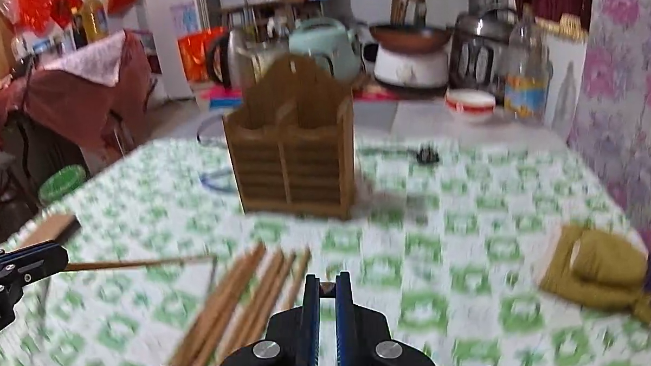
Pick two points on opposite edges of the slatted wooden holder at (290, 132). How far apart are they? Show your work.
True size ≈ 19.6 cm
Opposite edges: (286, 56), (290, 212)
Apparent size = sqrt((290 - 286)^2 + (212 - 56)^2) = 156 px
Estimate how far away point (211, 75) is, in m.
1.085
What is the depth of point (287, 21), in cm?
194.2
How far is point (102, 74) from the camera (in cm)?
144.2
